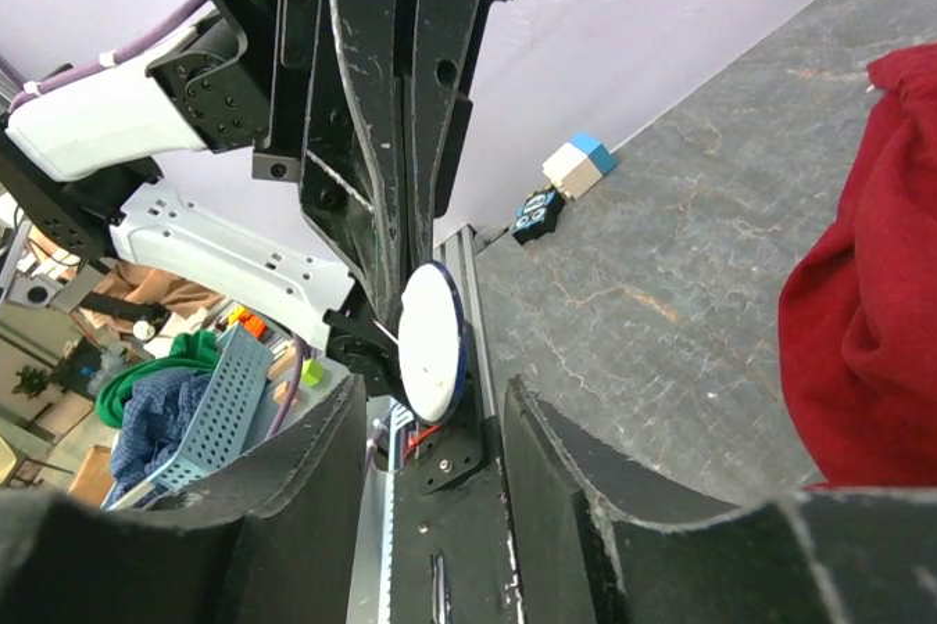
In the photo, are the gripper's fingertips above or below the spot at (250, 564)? In the photo, the gripper's fingertips are above the spot at (250, 564).
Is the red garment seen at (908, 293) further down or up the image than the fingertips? In the image, the red garment seen at (908, 293) appears further up.
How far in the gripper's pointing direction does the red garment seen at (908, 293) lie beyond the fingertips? 8.6 centimetres in the pointing direction.
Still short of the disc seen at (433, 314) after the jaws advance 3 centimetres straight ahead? Nope
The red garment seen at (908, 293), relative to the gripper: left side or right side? The red garment seen at (908, 293)? right.
